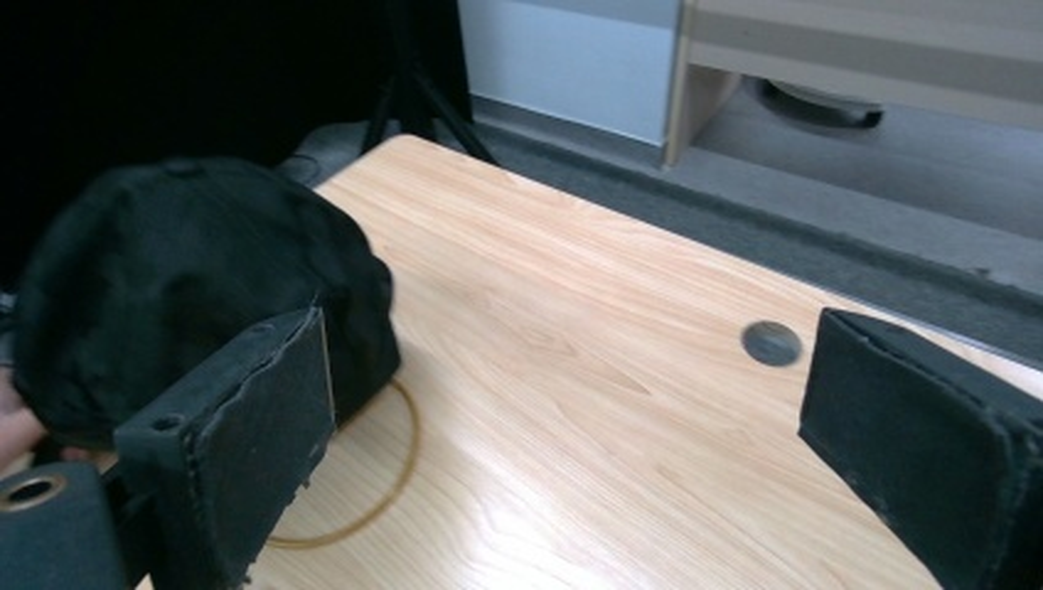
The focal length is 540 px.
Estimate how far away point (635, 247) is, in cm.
56.0
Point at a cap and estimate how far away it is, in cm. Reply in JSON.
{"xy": [185, 283], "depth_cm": 22.7}
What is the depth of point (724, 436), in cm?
40.7
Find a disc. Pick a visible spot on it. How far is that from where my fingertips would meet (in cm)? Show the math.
Where the fingertips would meet: pixel (562, 325), depth ≈ 11.2 cm
Disc: pixel (771, 342), depth ≈ 46.4 cm
Forward = object depth − fingertip depth = 46.4 − 11.2 = 35.2 cm
Right of the fingertips ≈ 20.9 cm
Down from the fingertips ≈ 3.6 cm
Distance = √(forward² + right² + down²) = √(35.2² + 20.9² + 3.6²) = 41.1 cm
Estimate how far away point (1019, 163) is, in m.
1.50
